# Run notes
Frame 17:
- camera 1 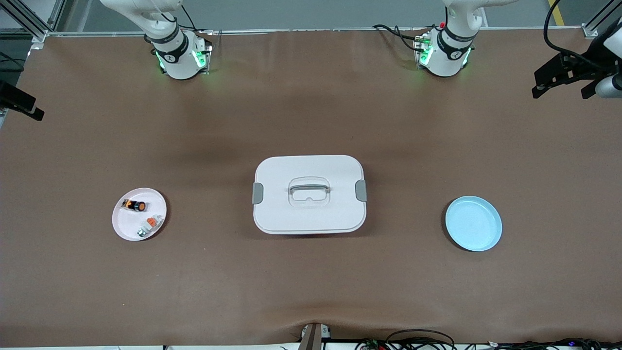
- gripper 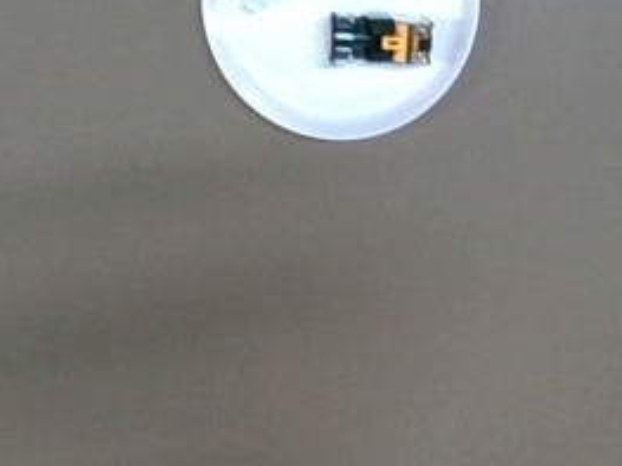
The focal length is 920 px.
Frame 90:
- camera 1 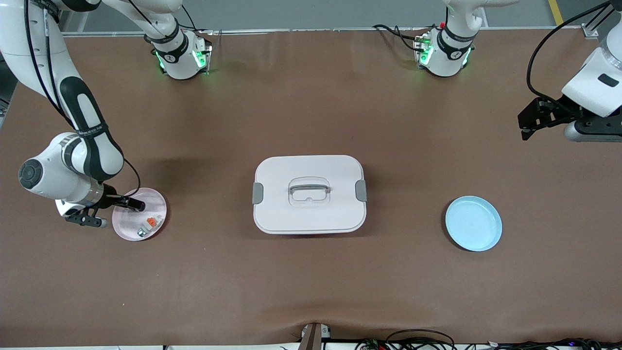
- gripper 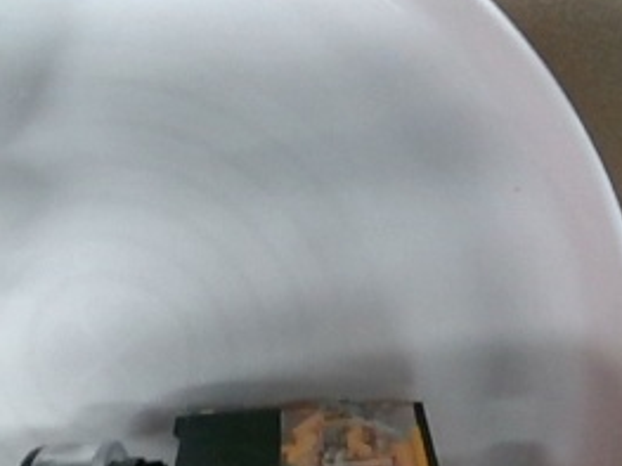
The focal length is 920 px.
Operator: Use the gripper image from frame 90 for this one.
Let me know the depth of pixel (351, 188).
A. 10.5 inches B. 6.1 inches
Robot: B. 6.1 inches
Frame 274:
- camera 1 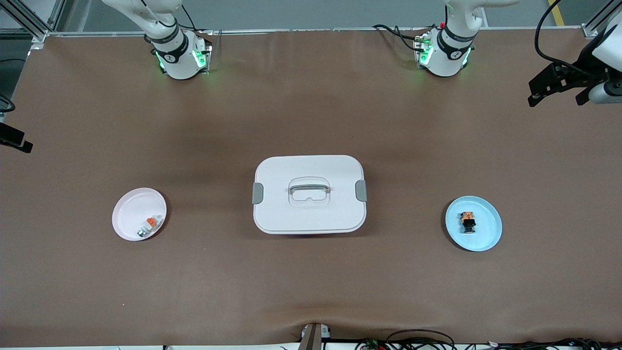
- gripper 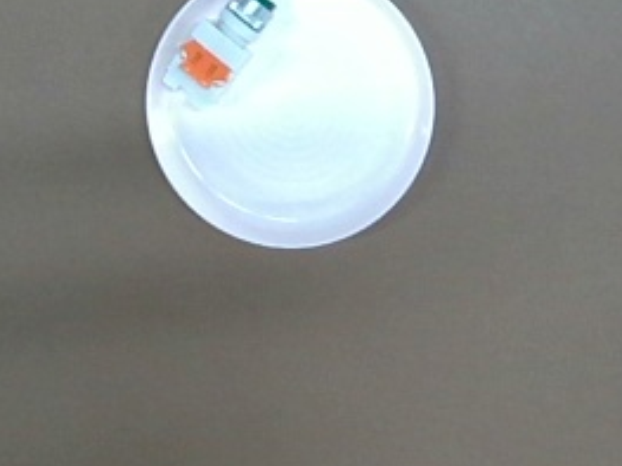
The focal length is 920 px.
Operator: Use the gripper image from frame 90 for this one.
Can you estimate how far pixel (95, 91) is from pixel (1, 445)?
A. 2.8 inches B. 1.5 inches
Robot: A. 2.8 inches
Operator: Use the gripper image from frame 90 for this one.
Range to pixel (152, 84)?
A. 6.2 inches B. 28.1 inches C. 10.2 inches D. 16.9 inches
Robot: A. 6.2 inches
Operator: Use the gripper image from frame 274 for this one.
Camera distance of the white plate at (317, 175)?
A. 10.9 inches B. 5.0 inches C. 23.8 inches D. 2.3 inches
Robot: C. 23.8 inches
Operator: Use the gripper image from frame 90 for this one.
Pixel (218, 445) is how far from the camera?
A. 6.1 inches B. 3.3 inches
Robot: A. 6.1 inches
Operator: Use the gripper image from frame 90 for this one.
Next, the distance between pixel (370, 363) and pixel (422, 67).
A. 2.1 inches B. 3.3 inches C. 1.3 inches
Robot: A. 2.1 inches
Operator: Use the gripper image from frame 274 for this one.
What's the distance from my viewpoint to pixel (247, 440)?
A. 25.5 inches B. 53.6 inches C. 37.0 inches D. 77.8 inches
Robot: A. 25.5 inches
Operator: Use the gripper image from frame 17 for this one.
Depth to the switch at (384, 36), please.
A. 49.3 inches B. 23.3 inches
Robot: B. 23.3 inches
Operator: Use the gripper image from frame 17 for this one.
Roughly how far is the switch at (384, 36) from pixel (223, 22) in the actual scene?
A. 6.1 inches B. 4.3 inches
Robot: B. 4.3 inches
